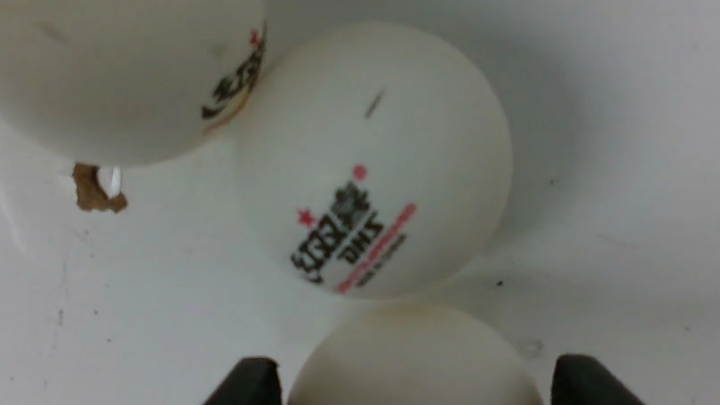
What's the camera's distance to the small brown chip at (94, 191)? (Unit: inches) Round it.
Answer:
5 inches.
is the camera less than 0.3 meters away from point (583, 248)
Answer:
Yes.
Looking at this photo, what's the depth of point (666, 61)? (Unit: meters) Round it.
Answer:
0.14 meters.
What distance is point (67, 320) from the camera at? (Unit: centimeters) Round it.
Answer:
14 centimeters.
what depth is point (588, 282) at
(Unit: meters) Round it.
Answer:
0.15 meters.
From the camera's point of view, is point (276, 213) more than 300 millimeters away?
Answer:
No.
